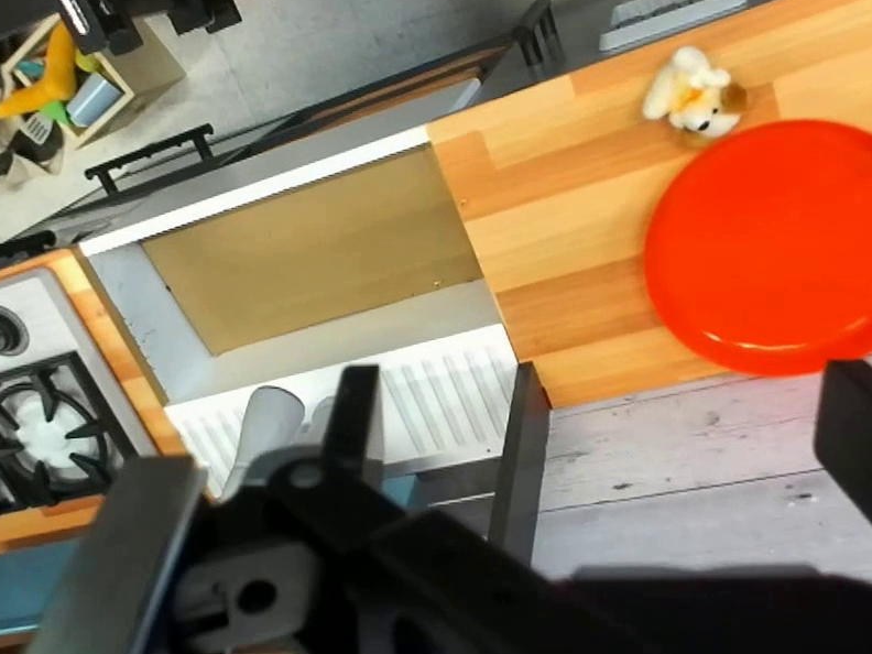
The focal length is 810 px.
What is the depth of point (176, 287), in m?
0.779
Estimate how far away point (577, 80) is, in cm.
53.3
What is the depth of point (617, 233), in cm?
57.6
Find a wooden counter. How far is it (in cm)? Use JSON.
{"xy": [573, 233], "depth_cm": 58.2}
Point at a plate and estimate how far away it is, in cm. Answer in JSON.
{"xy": [792, 246], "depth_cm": 54.6}
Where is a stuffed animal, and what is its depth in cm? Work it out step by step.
Position in the image: (688, 95)
Endpoints: (685, 130), (708, 58)
Size in pixels = sqrt((708 - 685)**2 + (130 - 58)**2) = 76 px
Actual size ~ 4.3 cm
Depth = focal length * actual size / size in pixels = 810 * 4.3 / 76 = 45.8 cm
